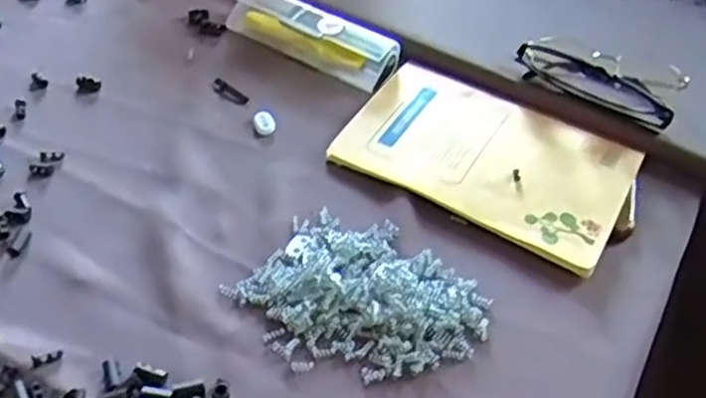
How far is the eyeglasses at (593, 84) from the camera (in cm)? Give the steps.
Edges: (517, 49), (674, 113)
Physical size ≈ 13.8 cm
Size in the image = √((674 - 517)² + (113 - 49)²) = 170 px
Focal length ≈ 730 px
Depth = focal length × physical size / size in the image = 730 × 13.8 / 170 = 59.3 cm
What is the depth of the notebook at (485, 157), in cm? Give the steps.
Edges: (365, 102), (617, 218)
Physical size ≈ 20.9 cm
Size in the image = √((617 - 365)² + (218 - 102)²) = 277 px
Depth = focal length × physical size / size in the image = 730 × 20.9 / 277 = 55.1 cm
